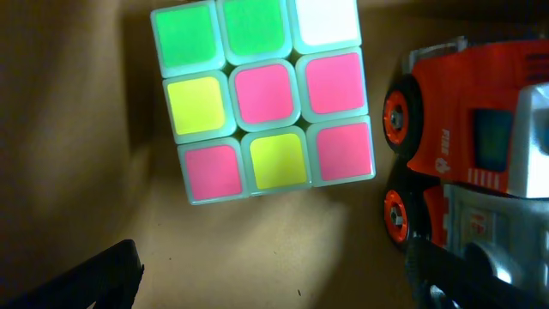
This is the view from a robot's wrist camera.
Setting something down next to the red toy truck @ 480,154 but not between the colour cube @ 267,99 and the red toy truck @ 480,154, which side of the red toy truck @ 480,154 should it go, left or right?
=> Right.
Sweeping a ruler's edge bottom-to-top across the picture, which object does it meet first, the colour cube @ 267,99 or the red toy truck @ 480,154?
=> The red toy truck.
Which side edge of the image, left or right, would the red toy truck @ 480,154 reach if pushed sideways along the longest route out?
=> Left.
